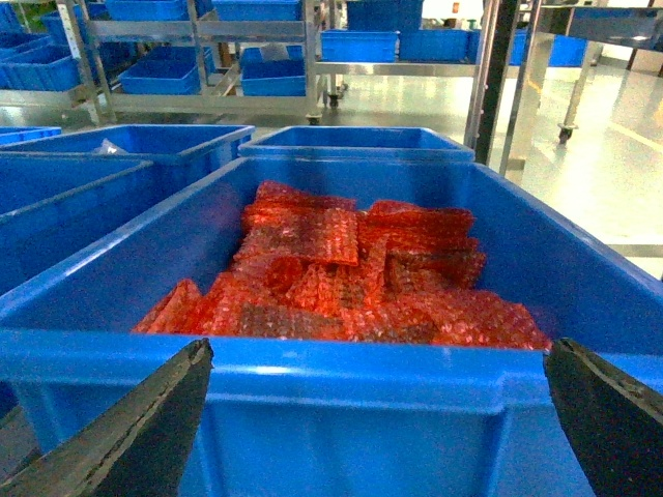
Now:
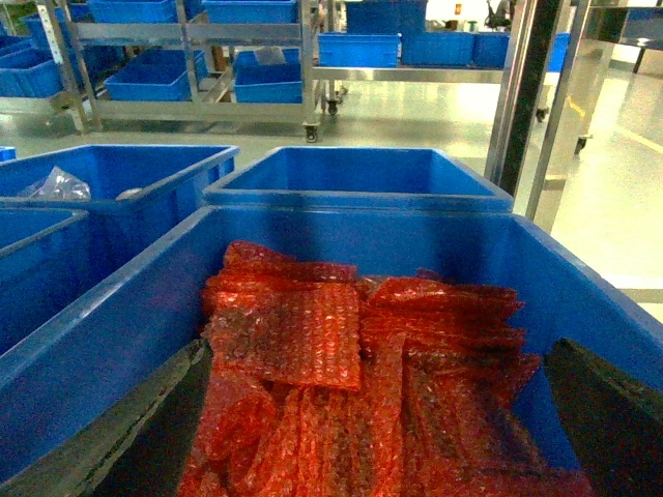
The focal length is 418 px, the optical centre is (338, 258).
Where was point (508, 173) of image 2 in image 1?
[481, 142]
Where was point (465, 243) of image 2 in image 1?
[439, 186]
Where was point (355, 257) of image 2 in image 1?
[355, 197]
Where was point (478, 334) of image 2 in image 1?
[442, 239]
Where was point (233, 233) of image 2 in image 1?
[261, 178]
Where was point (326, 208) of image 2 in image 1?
[334, 158]
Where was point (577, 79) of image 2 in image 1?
[534, 65]
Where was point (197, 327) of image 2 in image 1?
[239, 239]
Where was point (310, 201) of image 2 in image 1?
[321, 153]
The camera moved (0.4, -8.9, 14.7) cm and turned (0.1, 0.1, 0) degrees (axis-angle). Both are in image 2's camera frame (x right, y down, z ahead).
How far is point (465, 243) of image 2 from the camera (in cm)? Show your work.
Match in image 1: (439, 186)
Lens distortion: small
With the camera's turn undone = (439, 186) rotated by (-0.1, -0.1, 0) degrees = (438, 187)
Shift in y = 187 - 243 = -56 px
Pixels from centre = 187 - 258 = -71 px
Depth = (focal length · move down - pixels from centre · move ahead) / shift = (418 · (-8.9) - (-71) · 14.7) / (-56) = (-3720.2 - (-1043.7)) / (-56) = -2676.5 / (-56) = 47.8 cm
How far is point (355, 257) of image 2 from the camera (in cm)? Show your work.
Match in image 1: (355, 197)
Lens distortion: small
With the camera's turn undone = (355, 197) rotated by (-0.1, -0.1, 0) degrees = (354, 198)
Shift in y = 198 - 257 = -59 px
Pixels from centre = 198 - 258 = -60 px
Depth = (focal length · move down - pixels from centre · move ahead) / shift = (418 · (-8.9) - (-60) · 14.7) / (-59) = (-3720.2 - (-882)) / (-59) = -2838.2 / (-59) = 48.1 cm
